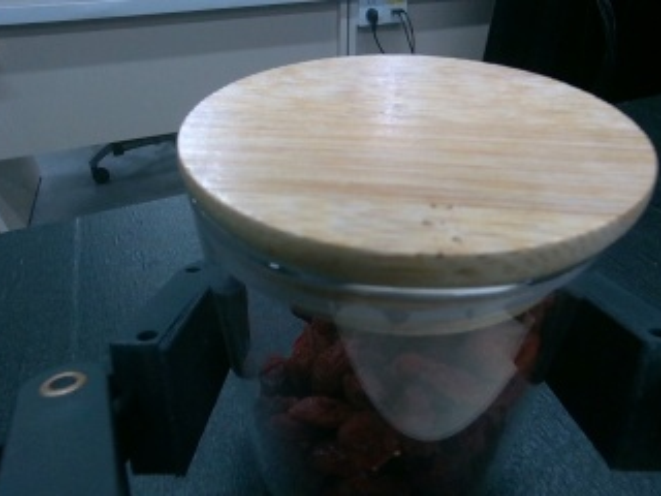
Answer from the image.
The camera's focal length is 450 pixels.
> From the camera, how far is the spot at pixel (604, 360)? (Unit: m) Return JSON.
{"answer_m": 0.075}
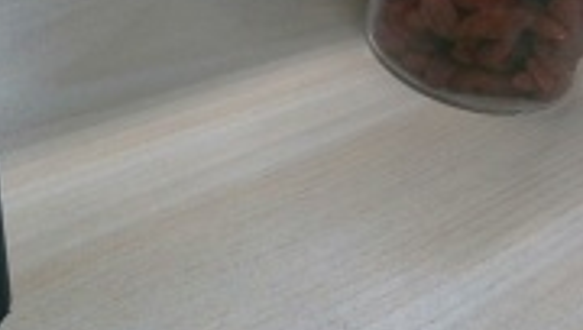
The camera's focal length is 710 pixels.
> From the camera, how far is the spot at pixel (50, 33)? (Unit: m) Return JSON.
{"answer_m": 0.255}
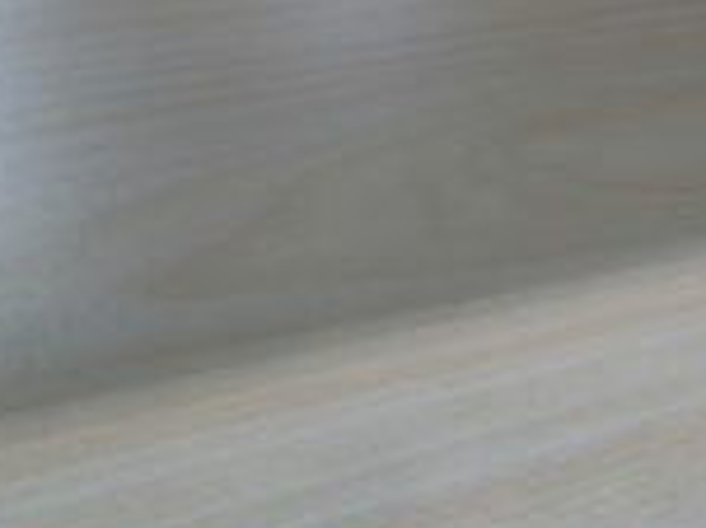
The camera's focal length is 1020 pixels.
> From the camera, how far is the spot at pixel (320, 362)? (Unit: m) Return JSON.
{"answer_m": 0.214}
